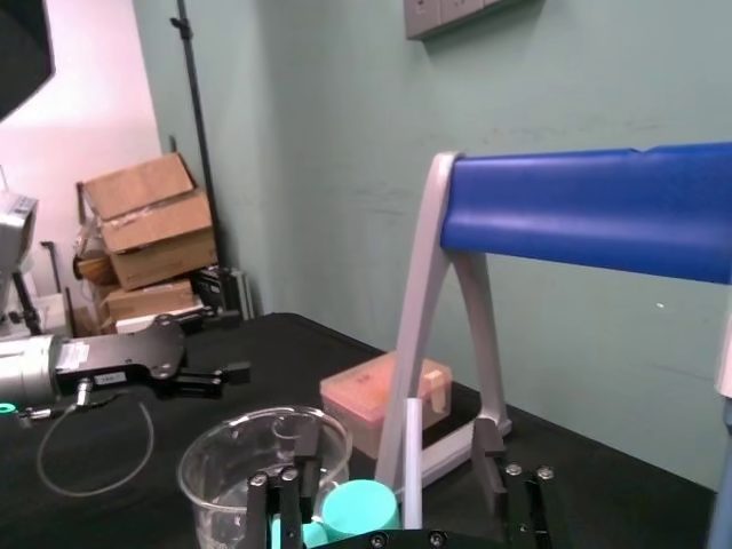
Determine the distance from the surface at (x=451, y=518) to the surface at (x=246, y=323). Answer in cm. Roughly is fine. approx. 57 cm
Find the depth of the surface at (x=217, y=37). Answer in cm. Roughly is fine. approx. 146 cm
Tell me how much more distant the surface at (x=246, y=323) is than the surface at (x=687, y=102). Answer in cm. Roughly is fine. approx. 30 cm
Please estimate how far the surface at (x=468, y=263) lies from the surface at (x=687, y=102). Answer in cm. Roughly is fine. approx. 38 cm
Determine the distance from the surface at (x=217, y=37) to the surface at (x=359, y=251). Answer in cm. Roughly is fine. approx. 93 cm
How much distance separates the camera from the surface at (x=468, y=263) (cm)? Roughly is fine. approx. 37 cm
